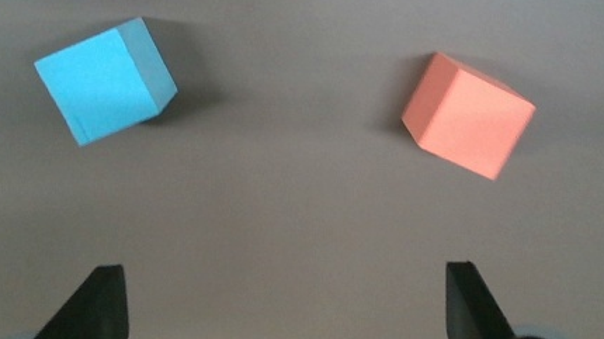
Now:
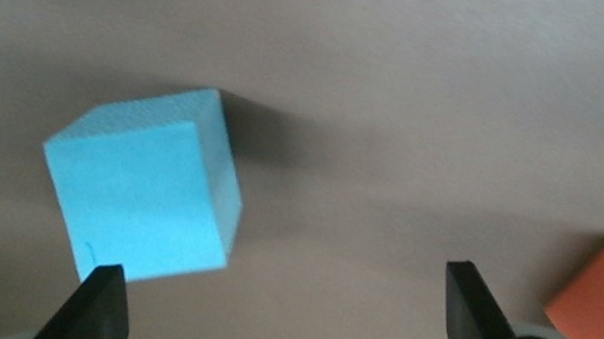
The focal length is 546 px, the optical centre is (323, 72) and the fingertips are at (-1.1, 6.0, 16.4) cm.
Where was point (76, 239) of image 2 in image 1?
[68, 116]
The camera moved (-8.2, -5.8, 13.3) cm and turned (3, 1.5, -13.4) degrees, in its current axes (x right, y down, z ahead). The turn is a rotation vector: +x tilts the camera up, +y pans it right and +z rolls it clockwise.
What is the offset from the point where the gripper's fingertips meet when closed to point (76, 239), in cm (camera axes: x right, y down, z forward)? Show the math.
Same point in image 1: (68, 116)
Lens distortion: small
With the camera's turn undone = (68, 116) rotated by (-3, -1.5, 13.4) degrees = (43, 82)
Disparity in y = 82 - 239 = -157 px
Pixels from centre = 82 - 72 = 10 px
Depth = (focal length * move down - pixels from centre * move ahead) / disparity = (546 * (-5.8) - 10 * 13.3) / (-157) = (-3166.8 - 133) / (-157) = -3299.8 / (-157) = 21.0 cm
Right of the camera = (x - centre x) * depth / focal length = (76 - 323) * 21.0 / 546 = -9.5 cm
Down from the camera = (y - centre y) * depth / focal length = (239 - 72) * 21.0 / 546 = 6.4 cm
From the fingertips = (right, down, depth) - fingertips = (-9.5, 6.4, 21.0) - (-1.1, 6.0, 16.4) = (-8.4, 0.4, 4.6) cm
Between the fingers? no
